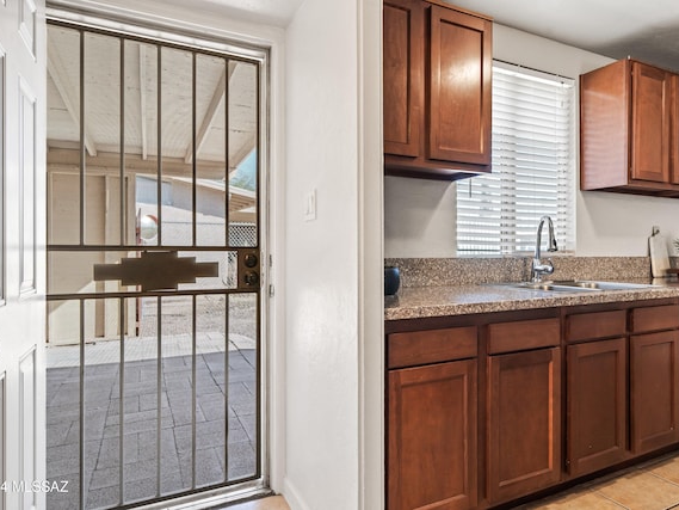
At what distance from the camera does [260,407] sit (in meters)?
2.17

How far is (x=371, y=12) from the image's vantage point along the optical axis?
1.42 m

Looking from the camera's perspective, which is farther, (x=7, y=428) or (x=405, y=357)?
(x=405, y=357)

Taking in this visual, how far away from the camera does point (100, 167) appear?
1.90 meters

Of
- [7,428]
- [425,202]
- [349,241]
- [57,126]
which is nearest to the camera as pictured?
[7,428]

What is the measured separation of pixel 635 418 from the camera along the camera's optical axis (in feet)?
6.99

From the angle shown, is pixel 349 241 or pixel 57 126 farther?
pixel 57 126

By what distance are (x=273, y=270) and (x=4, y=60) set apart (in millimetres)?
1280

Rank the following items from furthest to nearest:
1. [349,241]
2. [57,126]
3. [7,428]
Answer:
[57,126] > [349,241] > [7,428]

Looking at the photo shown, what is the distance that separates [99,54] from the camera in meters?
1.90

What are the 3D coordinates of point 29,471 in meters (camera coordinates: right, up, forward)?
(-0.92, -0.64, 1.30)

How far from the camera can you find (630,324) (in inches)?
83.5

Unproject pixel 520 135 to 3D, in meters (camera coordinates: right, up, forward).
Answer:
(1.12, 0.74, 2.68)

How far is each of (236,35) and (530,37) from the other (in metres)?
1.79

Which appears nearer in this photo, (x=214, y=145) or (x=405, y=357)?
(x=405, y=357)

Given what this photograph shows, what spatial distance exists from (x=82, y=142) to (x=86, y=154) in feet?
0.16

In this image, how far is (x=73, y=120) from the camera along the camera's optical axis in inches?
73.3

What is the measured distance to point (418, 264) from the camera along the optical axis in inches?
92.6

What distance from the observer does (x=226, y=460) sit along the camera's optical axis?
213cm

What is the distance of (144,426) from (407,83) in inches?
84.8

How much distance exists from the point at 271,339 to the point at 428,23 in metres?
1.65

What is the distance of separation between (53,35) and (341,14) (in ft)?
4.08

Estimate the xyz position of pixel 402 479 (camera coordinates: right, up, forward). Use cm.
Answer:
(23, -80, 156)
